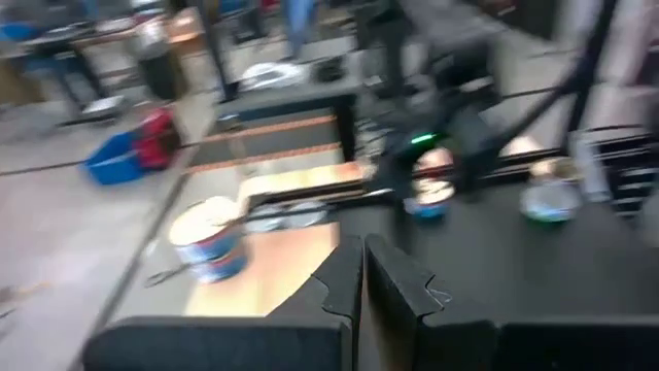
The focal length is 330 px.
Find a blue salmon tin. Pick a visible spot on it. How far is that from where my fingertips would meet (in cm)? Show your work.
Where the fingertips would meet: pixel (363, 247), depth ≈ 11.0 cm
Blue salmon tin: pixel (204, 231), depth ≈ 42.6 cm
Forward = object depth - fingertip depth = 42.6 - 11.0 = 31.6 cm
Right of the fingertips ≈ -17.4 cm
Down from the fingertips ≈ 3.5 cm
Total distance = sqrt(forward^2 + right^2 + down^2) = sqrt(31.6^2 + (-17.4)^2 + 3.5^2) = 36.2 cm
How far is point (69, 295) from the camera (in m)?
1.889
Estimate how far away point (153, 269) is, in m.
1.946
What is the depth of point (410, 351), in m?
0.062
